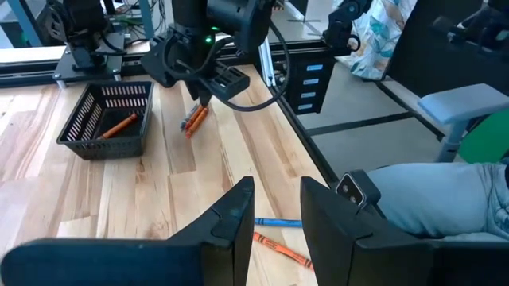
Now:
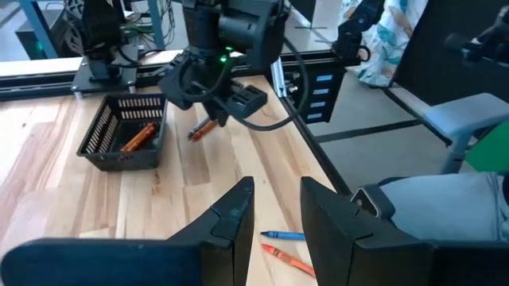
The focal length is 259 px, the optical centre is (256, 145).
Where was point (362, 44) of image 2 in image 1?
[352, 33]
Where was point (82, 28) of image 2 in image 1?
[63, 12]
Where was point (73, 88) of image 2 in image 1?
[55, 76]
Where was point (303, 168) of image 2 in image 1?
[290, 155]
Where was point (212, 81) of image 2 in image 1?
[198, 63]
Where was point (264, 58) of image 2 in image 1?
[251, 40]
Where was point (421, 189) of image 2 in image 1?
[410, 178]
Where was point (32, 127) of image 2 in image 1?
[12, 116]
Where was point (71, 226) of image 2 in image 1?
[51, 216]
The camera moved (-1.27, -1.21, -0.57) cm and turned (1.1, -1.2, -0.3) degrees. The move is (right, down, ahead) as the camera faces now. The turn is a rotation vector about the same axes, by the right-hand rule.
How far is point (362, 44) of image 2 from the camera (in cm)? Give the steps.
Match in image 1: (352, 33)
Lens distortion: small
With the camera's turn undone = (352, 33) rotated by (-1.1, 1.2, 0.3) degrees = (358, 39)
Parallax in y = 39 - 44 = -5 px, too small to triangulate
Depth by eye ≈ 67.6 cm
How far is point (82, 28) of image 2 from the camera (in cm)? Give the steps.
Match in image 1: (63, 12)
Lens distortion: small
With the camera's turn undone = (63, 12) rotated by (-1.1, 1.2, 0.3) degrees = (74, 19)
Parallax in y = 19 - 28 = -9 px, too small to triangulate
Depth by eye ≈ 46.0 cm
